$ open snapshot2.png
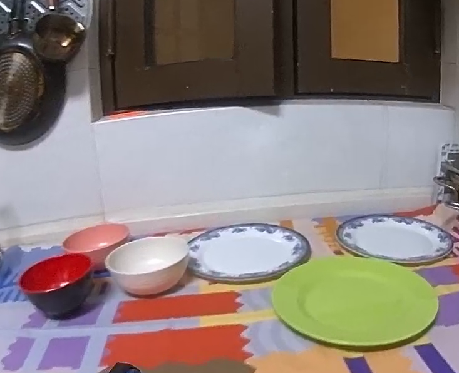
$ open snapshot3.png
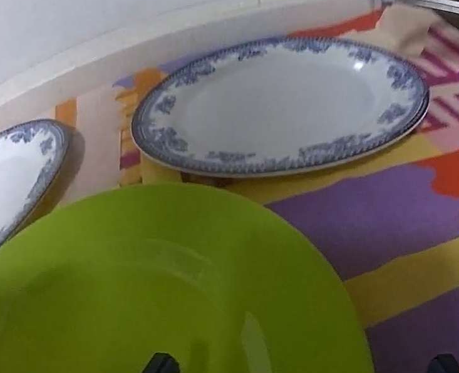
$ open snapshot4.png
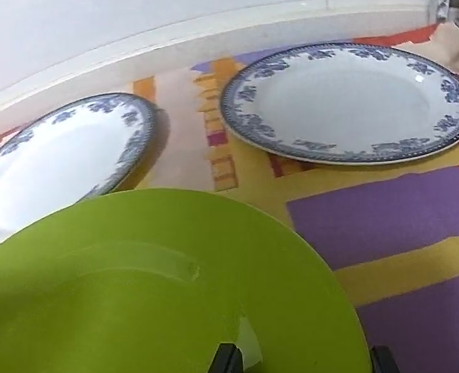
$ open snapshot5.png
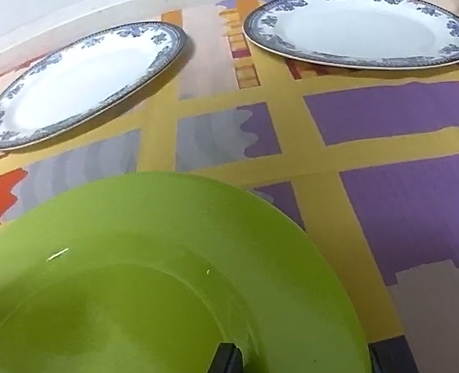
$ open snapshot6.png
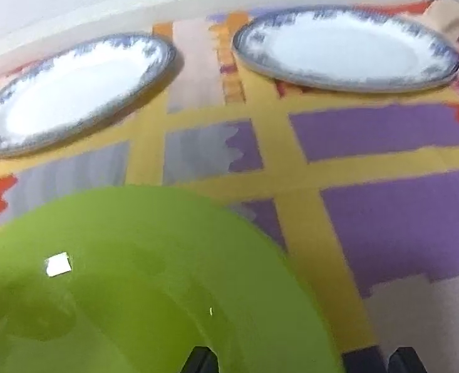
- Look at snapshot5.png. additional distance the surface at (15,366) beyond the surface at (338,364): 46 mm
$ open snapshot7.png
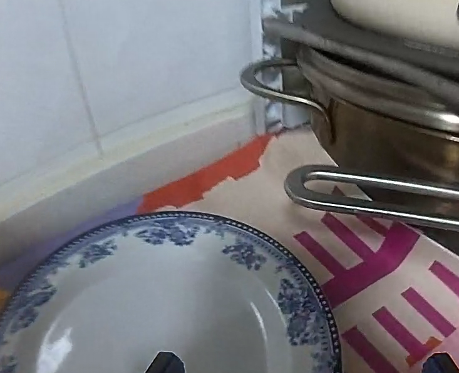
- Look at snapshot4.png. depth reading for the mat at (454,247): 183 mm
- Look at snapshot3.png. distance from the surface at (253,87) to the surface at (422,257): 202 mm
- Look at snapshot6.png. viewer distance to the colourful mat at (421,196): 194 mm
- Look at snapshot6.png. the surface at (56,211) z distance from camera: 190 mm
